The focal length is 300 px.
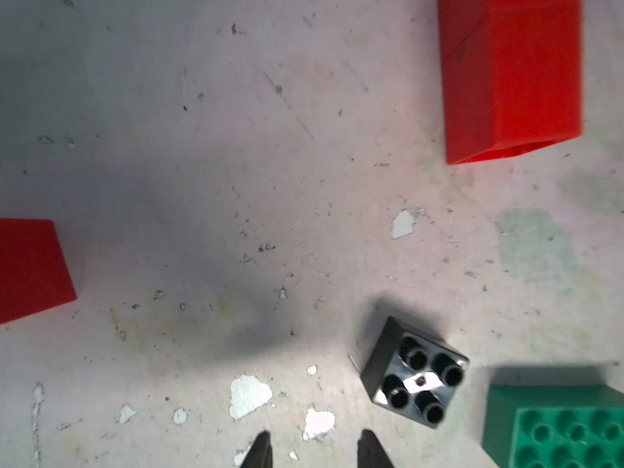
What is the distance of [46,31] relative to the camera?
121mm

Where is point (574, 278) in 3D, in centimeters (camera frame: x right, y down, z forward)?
(12.3, 2.0, 13.8)

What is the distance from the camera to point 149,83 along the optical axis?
0.407 ft

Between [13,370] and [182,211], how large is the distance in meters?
0.095

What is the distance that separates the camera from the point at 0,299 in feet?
0.307

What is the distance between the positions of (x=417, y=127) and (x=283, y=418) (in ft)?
0.436

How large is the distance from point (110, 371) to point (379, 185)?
13.6 centimetres

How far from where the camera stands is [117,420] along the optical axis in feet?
0.416

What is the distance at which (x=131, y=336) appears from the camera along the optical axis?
126mm

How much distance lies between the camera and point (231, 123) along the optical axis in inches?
4.97

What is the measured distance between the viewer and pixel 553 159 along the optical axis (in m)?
0.135

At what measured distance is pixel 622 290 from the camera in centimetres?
14.1

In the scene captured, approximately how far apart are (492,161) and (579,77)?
3.7 cm

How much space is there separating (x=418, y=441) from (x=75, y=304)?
16.3 cm

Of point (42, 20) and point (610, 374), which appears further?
point (610, 374)

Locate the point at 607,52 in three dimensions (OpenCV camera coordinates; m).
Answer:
(0.126, -0.072, 0.135)

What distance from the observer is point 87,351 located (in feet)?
0.411

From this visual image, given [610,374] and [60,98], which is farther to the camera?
[610,374]

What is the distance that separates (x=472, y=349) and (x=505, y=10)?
12.2cm

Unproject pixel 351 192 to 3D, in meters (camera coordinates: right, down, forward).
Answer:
(0.017, -0.015, 0.130)
